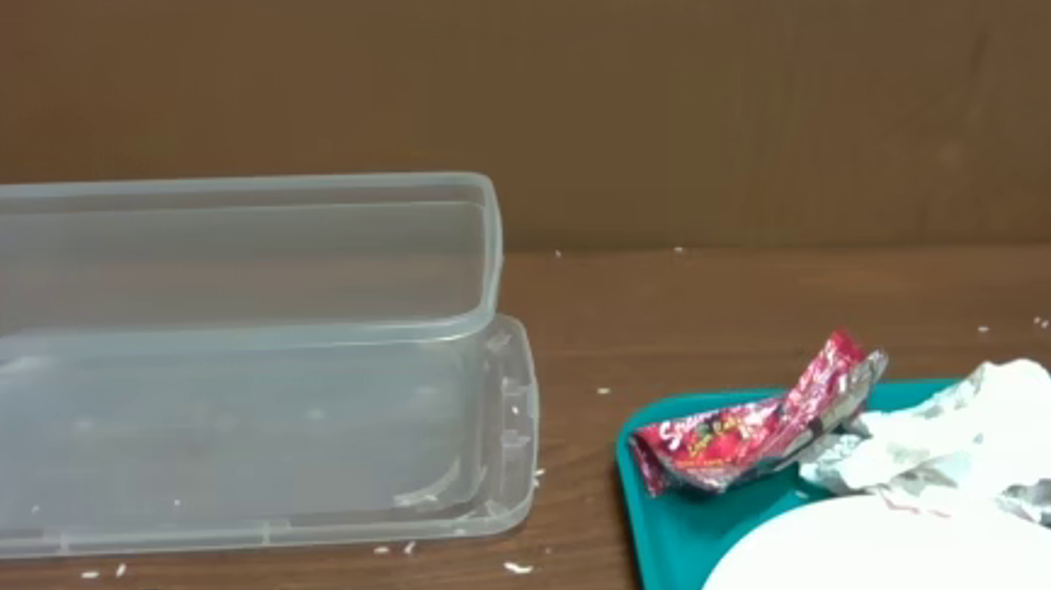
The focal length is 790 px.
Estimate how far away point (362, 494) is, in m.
0.364
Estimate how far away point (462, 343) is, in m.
0.293
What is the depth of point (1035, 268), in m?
0.593
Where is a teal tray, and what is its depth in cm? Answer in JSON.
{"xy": [688, 528], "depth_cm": 34.6}
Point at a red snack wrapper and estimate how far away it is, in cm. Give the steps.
Location: (714, 450)
Edges: (646, 480), (885, 361)
Span in pixels = sqrt((885 - 646)^2 + (480 - 361)^2) = 267 px
Physical span ≈ 13.3 cm
Distance from the camera = focal length * physical span / span in pixels = 790 * 13.3 / 267 = 39.4 cm
